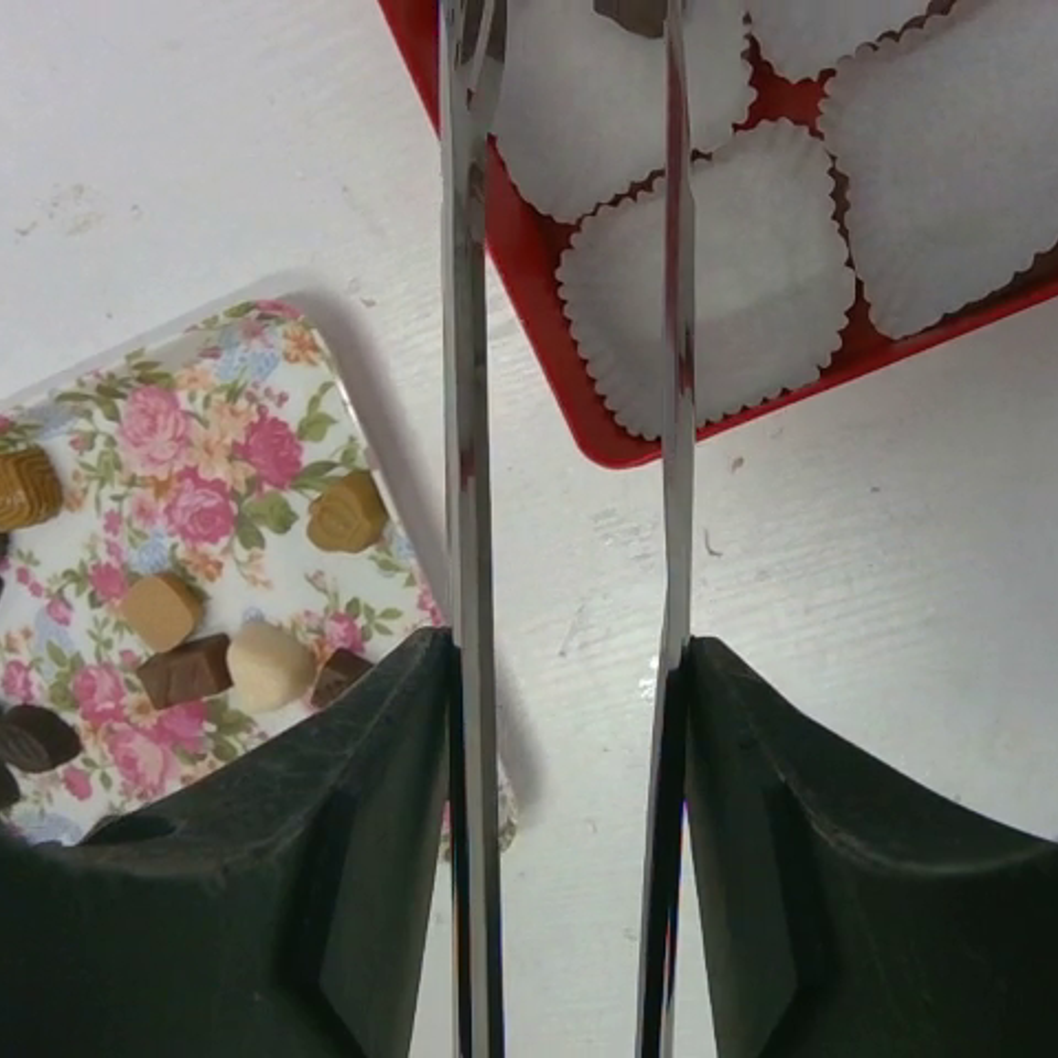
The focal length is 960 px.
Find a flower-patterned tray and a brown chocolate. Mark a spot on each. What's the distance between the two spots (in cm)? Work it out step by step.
Flower-patterned tray: pixel (197, 435), depth ≈ 34.5 cm
Brown chocolate: pixel (184, 673), depth ≈ 35.7 cm
Difference in the image plane ≈ 8.8 cm
Depth difference = 35.7 - 34.5 = 1.2 cm
Distance = √(difference in the image plane² + depth difference²) = √(8.8² + 1.2²) = 8.9 cm
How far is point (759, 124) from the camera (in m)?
0.263
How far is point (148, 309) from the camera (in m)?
0.339
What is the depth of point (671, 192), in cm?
27.3
